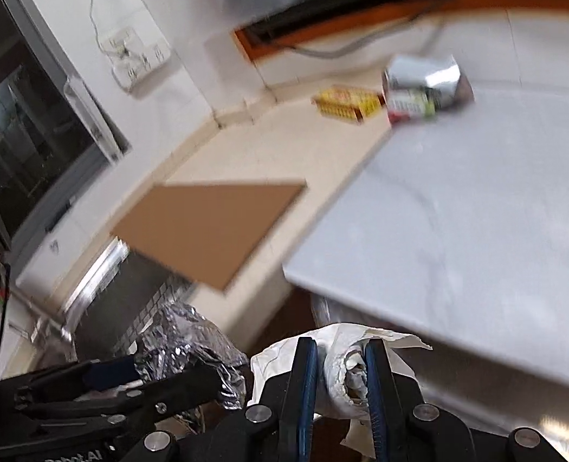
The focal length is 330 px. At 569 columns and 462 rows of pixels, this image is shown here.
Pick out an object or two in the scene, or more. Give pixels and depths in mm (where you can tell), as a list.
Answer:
- crumpled white paper wad (343, 369): 103 mm
- foil (186, 336)

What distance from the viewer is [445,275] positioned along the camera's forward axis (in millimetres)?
235

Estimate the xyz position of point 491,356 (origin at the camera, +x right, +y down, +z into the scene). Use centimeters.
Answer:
(13.4, 8.0, 17.5)

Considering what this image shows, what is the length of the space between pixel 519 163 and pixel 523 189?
0.042m

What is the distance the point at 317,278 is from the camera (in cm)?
30.2

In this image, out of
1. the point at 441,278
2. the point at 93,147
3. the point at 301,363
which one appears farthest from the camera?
the point at 93,147

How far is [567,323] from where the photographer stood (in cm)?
15.5

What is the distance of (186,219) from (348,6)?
0.456 meters

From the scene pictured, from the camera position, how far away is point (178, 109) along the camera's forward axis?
2.783ft

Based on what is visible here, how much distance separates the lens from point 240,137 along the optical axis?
2.331 ft

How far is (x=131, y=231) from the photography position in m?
0.666

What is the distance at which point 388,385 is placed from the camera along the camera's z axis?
79mm

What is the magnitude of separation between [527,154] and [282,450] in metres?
0.356

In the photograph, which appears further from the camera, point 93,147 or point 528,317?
point 93,147

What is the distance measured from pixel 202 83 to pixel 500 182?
79.5cm

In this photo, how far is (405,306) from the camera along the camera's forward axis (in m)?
0.235

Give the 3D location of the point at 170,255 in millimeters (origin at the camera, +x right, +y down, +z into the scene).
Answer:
(-172, 33, 479)

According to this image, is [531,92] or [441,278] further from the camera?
[531,92]
